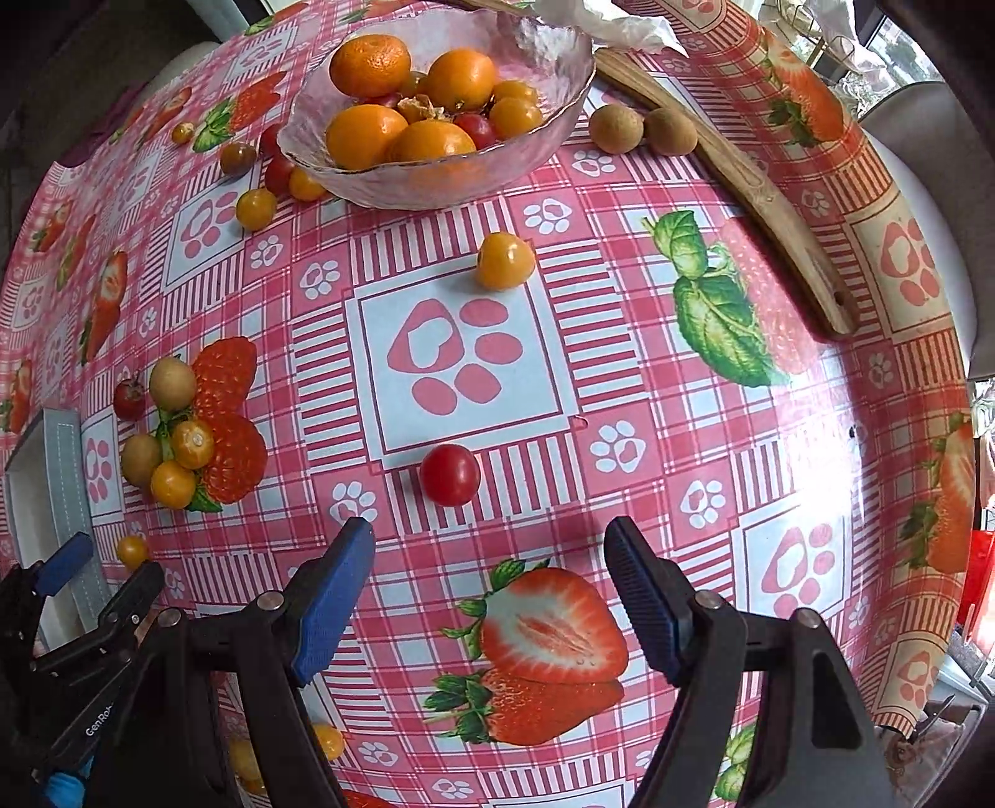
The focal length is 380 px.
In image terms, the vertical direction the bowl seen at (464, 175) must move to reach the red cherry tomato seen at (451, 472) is down.
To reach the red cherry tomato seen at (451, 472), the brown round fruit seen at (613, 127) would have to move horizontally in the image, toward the left.
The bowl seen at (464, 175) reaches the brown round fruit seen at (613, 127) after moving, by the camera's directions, 2.4 in right, 1.9 in up and 0.7 in forward.
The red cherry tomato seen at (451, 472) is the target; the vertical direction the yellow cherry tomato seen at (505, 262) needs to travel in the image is down.
